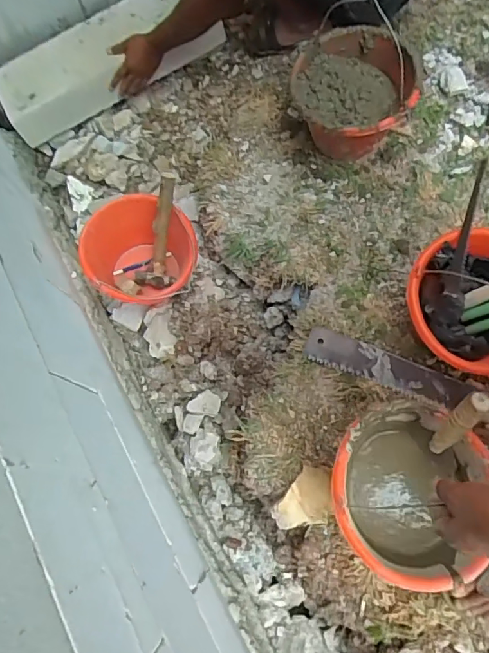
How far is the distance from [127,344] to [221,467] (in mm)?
363

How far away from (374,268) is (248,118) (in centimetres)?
47.4

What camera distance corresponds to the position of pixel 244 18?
4.221 ft

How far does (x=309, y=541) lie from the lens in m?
0.863

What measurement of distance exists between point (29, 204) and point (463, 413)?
980 mm

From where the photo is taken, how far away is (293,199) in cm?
104.5

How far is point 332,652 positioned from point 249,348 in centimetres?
63.5

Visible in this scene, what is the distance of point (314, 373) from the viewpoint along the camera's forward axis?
92.3cm

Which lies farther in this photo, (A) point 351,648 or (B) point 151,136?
(B) point 151,136

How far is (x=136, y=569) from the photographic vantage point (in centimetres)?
56.8

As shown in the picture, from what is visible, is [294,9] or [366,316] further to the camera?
[294,9]

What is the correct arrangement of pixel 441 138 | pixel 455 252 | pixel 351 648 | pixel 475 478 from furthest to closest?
pixel 441 138 → pixel 351 648 → pixel 455 252 → pixel 475 478

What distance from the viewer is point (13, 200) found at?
0.982 m

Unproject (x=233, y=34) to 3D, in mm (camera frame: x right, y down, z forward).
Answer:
(-28, -783, 1290)

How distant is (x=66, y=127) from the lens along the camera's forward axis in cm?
126.7

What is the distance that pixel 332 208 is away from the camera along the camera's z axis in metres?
1.031

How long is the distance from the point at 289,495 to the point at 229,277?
0.518 metres

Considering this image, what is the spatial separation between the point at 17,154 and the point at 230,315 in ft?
2.262

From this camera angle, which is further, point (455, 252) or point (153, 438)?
point (153, 438)

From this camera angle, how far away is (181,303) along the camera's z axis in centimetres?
114.9

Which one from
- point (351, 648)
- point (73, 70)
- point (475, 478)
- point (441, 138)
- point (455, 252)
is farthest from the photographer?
point (73, 70)

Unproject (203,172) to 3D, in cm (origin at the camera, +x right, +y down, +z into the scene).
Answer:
(-9.4, -35.1, 110.0)

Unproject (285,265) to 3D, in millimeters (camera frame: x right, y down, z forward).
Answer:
(84, -125, 989)
